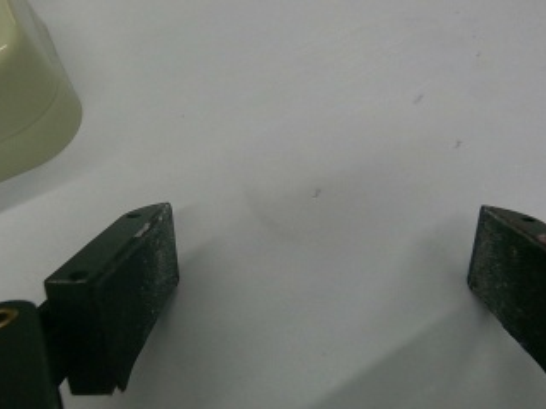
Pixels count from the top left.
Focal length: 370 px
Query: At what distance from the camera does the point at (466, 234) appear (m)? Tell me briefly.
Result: Close to 0.106 meters.
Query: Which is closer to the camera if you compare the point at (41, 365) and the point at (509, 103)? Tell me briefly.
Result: The closer one is the point at (41, 365).
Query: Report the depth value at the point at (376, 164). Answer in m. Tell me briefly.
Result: It's 0.118 meters away.
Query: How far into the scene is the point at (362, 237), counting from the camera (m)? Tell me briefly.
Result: Looks like 0.106 meters.
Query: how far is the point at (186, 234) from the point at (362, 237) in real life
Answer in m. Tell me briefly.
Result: Close to 0.051 meters.
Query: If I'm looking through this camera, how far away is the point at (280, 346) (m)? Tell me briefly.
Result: The camera is 0.093 meters from the point at (280, 346).
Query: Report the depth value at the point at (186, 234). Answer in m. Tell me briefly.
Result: It's about 0.108 meters away.
